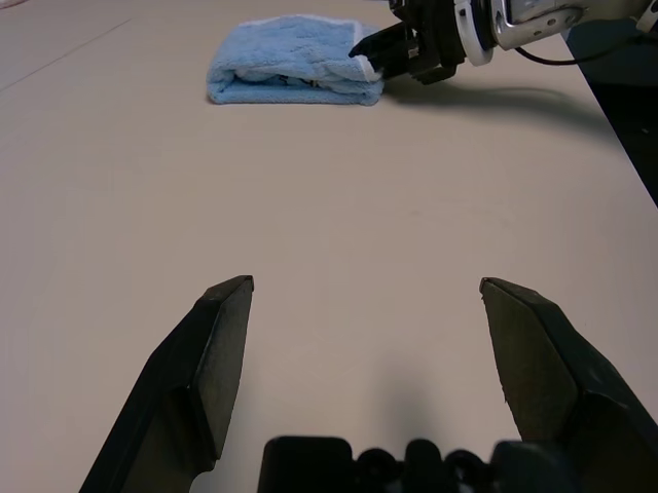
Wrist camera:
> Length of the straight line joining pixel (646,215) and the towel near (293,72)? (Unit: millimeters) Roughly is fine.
~295mm
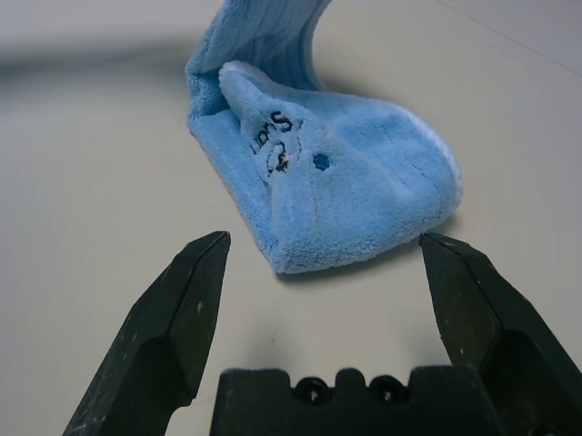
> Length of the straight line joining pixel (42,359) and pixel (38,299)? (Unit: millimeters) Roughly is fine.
~29mm
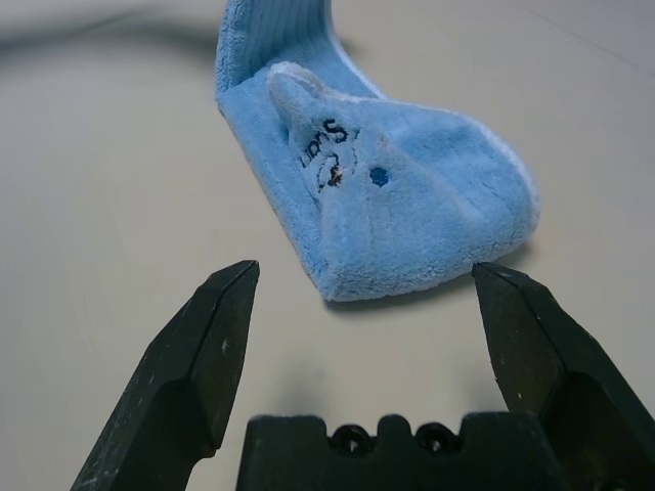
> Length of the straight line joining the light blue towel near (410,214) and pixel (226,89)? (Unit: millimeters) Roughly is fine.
~168mm
